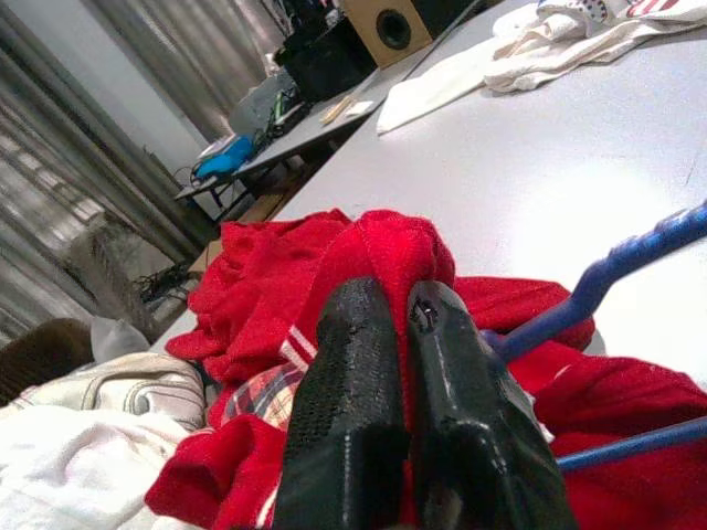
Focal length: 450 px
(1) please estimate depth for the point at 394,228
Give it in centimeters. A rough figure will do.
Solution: Around 10 centimeters.
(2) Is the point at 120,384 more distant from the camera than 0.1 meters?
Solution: Yes
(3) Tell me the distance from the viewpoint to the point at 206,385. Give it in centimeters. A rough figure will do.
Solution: That's 36 centimeters.
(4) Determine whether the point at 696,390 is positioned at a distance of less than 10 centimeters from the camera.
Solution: No
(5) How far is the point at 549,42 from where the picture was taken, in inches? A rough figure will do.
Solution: It's about 20 inches away.
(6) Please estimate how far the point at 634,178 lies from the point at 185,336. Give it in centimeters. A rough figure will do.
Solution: I get 39 centimeters.
